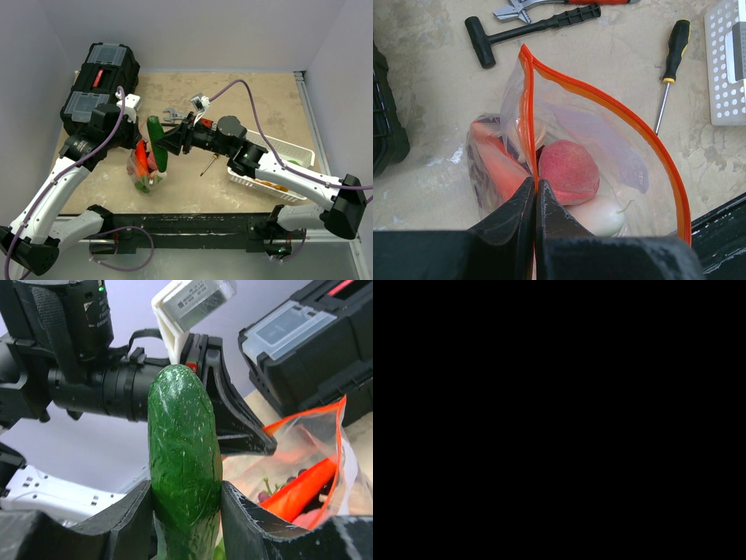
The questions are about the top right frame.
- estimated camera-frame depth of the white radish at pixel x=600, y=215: 11 in
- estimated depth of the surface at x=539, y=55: 15 in
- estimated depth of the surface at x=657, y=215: 16 in
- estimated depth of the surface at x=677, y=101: 17 in
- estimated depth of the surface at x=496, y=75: 15 in
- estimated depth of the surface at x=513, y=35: 15 in
